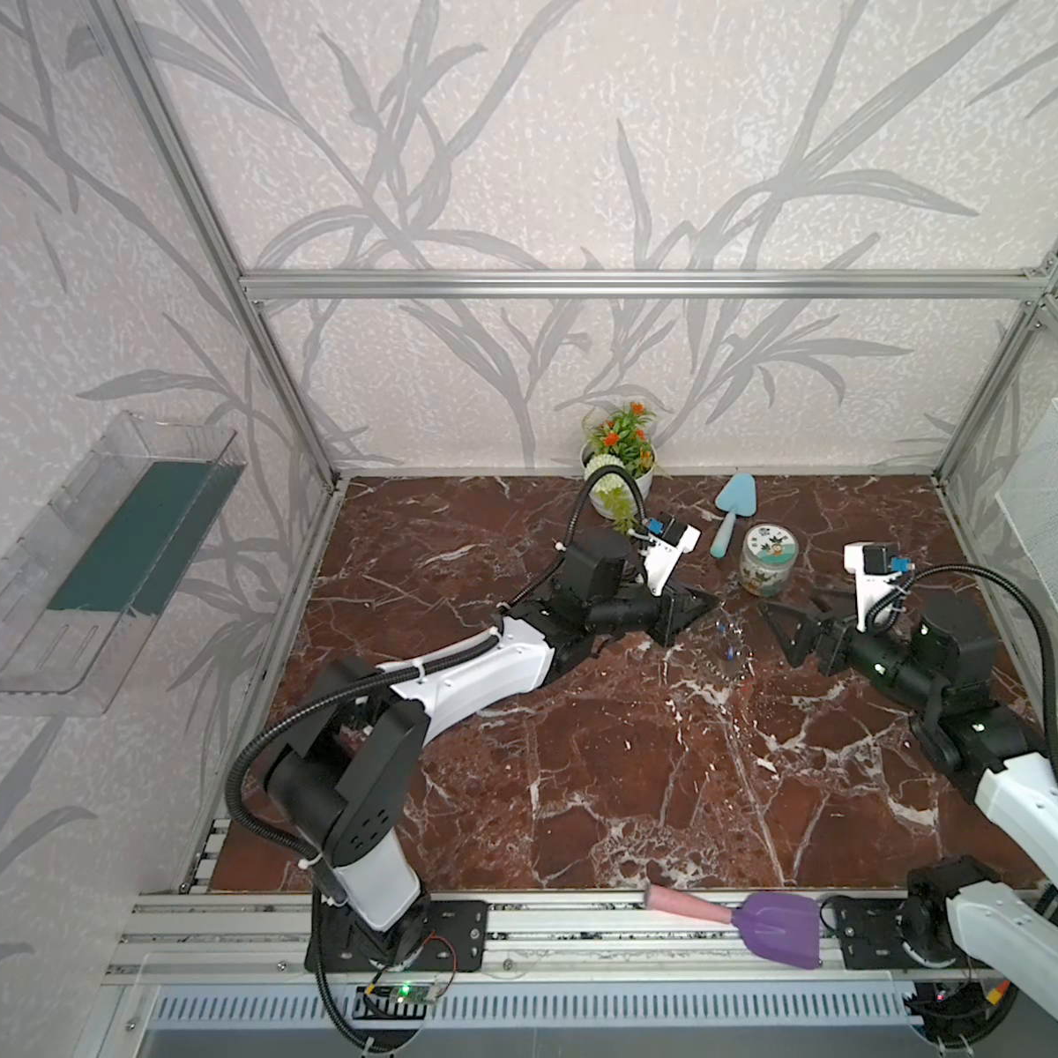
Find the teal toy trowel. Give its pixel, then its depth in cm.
(739, 495), 119.4 cm
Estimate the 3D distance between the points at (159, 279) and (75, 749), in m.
0.572
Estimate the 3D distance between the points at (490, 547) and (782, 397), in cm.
58.6
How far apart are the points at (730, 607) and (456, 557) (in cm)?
47.2
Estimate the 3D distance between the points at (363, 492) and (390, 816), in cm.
83.9
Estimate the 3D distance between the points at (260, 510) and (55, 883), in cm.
56.1
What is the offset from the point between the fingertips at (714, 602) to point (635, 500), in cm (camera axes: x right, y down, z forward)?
-10.3, -12.6, -6.7
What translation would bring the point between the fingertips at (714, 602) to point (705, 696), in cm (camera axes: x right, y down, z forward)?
0.7, 15.2, 12.6
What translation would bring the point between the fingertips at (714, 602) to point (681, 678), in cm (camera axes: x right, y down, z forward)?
-2.6, 13.0, 14.9
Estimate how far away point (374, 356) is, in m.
1.087
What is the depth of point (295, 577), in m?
1.148
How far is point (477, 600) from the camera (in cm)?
106.0
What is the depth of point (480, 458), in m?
1.264
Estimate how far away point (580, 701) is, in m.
0.947
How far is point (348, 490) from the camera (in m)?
1.233
